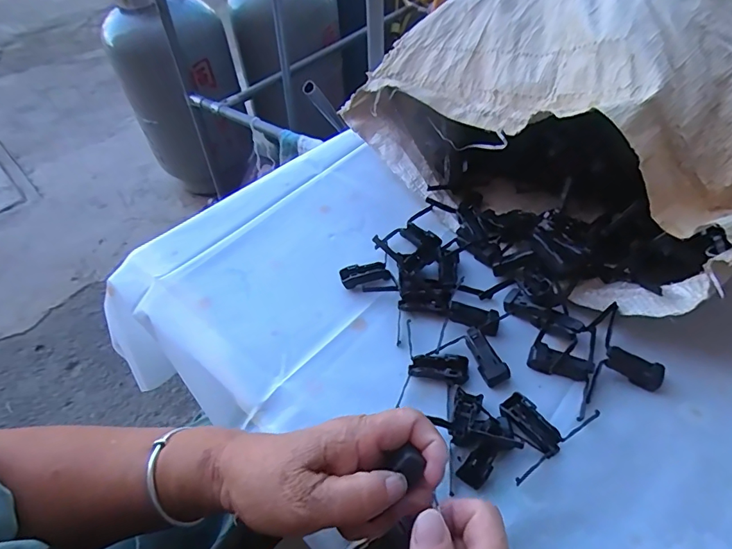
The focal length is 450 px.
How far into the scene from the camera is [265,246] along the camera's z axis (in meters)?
0.481

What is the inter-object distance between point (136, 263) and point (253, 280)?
0.133 meters

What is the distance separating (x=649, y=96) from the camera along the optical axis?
0.971 ft

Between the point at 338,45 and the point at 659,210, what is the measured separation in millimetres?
1077

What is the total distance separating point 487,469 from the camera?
1.028 feet

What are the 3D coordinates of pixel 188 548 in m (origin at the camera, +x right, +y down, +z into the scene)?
(-0.148, 0.228, 0.373)

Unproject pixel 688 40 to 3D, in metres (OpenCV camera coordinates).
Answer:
(0.232, -0.169, 0.322)

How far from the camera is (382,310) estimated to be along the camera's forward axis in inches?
16.46

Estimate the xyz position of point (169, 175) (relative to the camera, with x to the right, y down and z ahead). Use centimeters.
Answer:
(-59.3, -29.8, 134.9)

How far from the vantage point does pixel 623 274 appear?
1.306ft

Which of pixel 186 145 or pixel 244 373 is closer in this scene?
pixel 244 373

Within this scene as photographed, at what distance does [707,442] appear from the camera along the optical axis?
32.5cm

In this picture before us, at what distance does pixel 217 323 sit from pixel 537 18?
1.351ft

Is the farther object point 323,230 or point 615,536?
point 323,230

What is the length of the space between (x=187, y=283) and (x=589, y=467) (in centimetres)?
38.6

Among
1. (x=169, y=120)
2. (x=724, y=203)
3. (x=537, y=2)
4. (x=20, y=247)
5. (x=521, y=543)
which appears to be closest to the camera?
(x=521, y=543)

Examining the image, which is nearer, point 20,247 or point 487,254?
point 487,254

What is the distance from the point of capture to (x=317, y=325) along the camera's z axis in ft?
1.349

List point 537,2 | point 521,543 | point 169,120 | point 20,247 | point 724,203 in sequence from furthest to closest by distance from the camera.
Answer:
1. point 20,247
2. point 169,120
3. point 537,2
4. point 724,203
5. point 521,543

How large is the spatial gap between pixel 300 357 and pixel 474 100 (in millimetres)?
297

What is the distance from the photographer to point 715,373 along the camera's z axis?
1.173 ft

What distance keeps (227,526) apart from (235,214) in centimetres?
31.4

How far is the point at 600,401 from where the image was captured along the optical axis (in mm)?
345
